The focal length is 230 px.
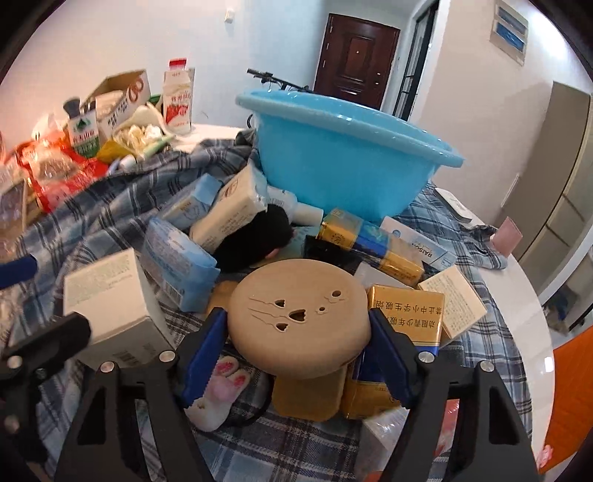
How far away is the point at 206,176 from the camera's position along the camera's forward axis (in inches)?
7.39

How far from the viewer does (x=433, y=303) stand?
120 mm

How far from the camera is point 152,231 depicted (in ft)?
0.51

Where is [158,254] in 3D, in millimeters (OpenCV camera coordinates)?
(-102, 4, 147)

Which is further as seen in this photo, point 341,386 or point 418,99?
point 418,99

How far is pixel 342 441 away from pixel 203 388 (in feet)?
0.33

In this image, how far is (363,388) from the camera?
109mm

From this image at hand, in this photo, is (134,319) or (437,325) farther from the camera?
(437,325)

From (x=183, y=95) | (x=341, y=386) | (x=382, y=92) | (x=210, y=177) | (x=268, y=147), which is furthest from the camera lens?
(x=382, y=92)

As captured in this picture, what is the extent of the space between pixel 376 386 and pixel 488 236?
0.37m

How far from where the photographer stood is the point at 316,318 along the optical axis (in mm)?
103

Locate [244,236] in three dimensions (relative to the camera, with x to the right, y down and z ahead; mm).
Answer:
(-40, -11, 172)

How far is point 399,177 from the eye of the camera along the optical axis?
19.5 centimetres

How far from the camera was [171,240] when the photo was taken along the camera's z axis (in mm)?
152

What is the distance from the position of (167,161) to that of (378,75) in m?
3.99

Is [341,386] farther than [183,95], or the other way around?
[183,95]

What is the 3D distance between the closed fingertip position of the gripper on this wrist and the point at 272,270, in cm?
2.9

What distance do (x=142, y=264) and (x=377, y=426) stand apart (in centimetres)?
20.4

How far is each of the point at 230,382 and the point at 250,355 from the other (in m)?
0.04

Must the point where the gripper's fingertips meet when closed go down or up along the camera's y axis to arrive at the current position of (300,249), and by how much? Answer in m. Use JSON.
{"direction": "up", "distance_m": 0.037}

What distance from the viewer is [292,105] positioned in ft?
0.50

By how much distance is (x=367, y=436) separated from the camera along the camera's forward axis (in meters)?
0.09

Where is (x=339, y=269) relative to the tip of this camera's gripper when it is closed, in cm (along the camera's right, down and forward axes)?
(2.5, -2.5, 0.5)

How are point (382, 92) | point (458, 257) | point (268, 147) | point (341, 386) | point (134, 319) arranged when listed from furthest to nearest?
point (382, 92), point (458, 257), point (268, 147), point (341, 386), point (134, 319)

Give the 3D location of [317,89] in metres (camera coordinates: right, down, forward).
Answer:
(0.366, -2.723, 3.165)

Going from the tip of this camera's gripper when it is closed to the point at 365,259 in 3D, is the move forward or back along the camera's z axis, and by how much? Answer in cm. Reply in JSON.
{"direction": "forward", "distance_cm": 3.1}

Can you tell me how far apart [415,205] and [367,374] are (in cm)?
28.4
